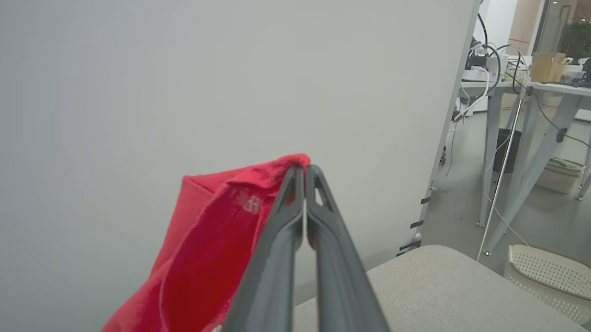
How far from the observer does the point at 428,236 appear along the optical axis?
1.301 meters

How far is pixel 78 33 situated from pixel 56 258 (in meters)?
0.382

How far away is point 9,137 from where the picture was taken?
13.13 inches

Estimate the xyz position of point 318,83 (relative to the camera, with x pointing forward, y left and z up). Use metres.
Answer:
(0.509, -0.045, 0.167)

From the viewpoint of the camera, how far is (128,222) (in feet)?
1.514

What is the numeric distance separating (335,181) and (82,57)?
523 millimetres

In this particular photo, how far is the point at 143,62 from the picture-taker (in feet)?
1.190

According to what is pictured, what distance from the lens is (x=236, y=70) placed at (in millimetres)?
425

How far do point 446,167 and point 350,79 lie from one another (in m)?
1.863

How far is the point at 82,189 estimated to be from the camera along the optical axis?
405 millimetres

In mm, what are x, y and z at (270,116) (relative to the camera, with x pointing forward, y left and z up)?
(491, 48, 97)

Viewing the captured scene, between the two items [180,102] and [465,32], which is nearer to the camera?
[180,102]

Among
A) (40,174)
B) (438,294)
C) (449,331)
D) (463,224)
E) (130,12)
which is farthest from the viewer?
(463,224)

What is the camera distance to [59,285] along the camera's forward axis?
1.498 ft

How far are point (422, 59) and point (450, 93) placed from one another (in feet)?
0.536

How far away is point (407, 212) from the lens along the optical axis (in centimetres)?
81.9

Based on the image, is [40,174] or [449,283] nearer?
[40,174]
